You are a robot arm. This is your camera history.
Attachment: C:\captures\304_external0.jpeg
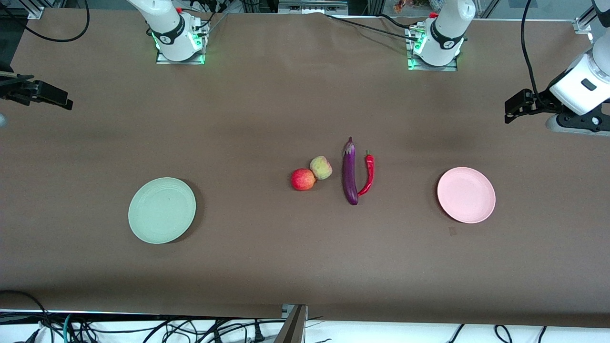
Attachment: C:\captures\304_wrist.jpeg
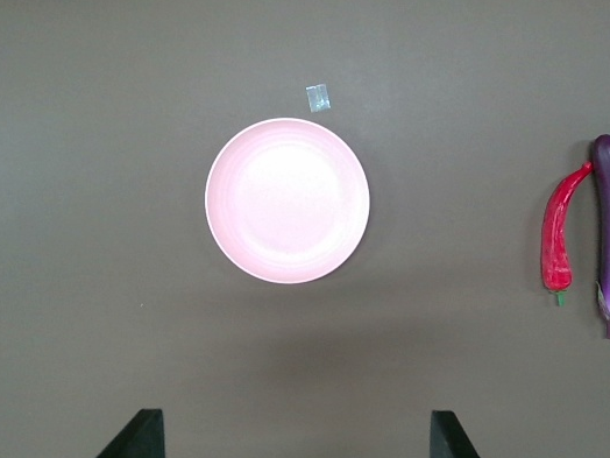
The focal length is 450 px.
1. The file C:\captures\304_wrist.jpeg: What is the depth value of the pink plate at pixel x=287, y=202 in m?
0.559
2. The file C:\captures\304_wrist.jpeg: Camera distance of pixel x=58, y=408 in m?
0.626
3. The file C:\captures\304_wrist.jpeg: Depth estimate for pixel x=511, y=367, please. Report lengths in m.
0.568
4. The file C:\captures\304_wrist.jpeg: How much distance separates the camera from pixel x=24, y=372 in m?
0.624
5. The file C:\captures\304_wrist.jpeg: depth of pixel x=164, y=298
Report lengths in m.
0.596
